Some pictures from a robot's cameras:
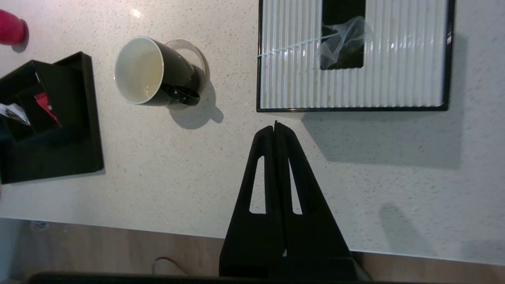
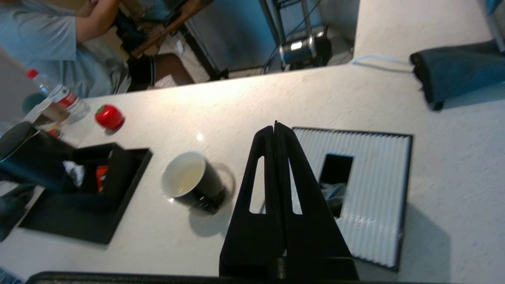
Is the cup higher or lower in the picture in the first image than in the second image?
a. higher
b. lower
a
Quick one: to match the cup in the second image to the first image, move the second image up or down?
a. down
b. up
b
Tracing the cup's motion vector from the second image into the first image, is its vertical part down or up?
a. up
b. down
a
